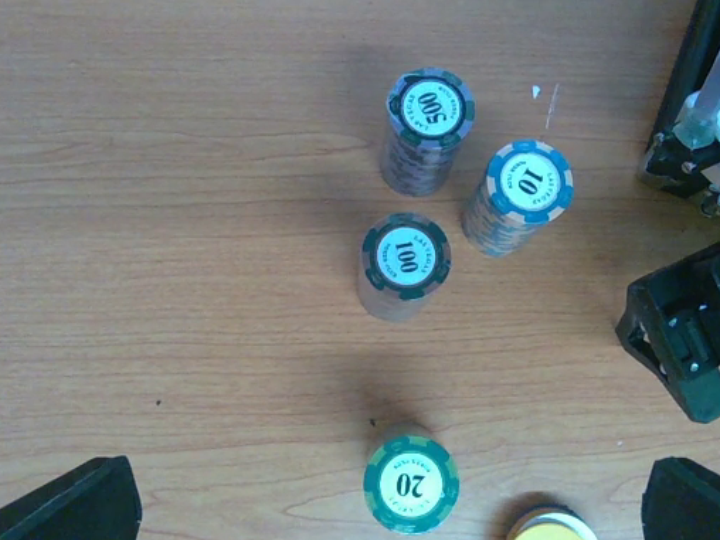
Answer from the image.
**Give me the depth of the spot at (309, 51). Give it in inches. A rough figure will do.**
13 inches.

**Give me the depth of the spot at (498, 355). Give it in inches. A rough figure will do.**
12 inches.

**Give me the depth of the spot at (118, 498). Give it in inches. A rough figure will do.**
4 inches.

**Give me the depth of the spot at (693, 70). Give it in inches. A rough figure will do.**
13 inches.

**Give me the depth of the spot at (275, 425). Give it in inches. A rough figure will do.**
12 inches.

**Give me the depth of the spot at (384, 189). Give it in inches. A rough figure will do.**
13 inches.

